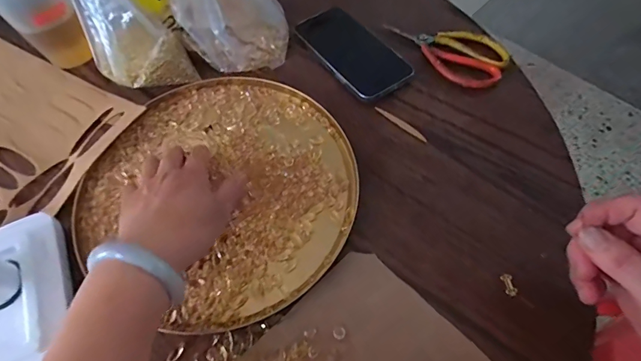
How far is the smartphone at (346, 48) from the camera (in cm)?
46.4
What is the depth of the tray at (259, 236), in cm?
38.7
